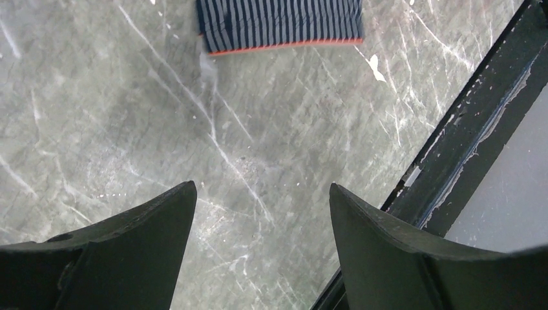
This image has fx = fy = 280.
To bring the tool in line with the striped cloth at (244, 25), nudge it left.
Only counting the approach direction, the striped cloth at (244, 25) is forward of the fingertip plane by 16 centimetres.
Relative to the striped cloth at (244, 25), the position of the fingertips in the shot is lower.
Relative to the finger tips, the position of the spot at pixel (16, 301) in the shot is lower.
